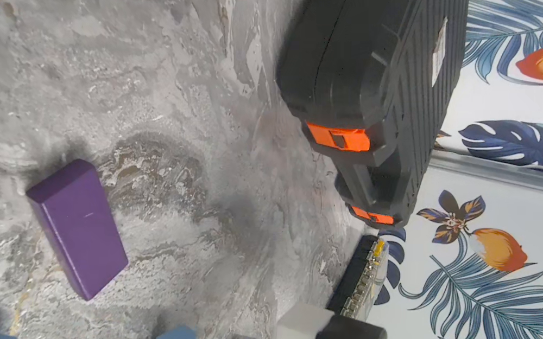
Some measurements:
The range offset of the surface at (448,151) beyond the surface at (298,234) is 48.5 cm.
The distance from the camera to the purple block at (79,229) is 14.9 cm.
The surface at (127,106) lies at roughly 17.7 cm from the camera.
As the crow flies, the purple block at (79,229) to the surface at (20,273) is 3.3 cm.
